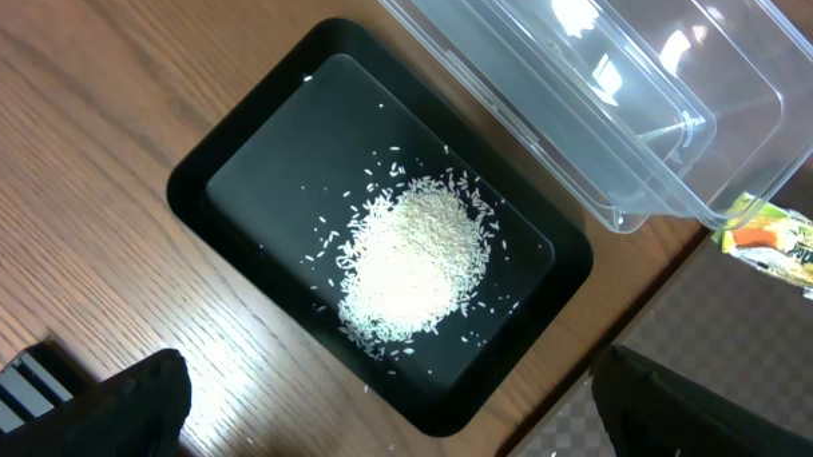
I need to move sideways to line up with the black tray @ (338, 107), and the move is 3.9 centimetres to the left.
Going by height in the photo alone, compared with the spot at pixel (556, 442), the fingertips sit higher.
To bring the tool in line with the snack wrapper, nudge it right.
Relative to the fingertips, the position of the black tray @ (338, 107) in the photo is higher.
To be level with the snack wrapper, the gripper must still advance 24.3 centimetres.
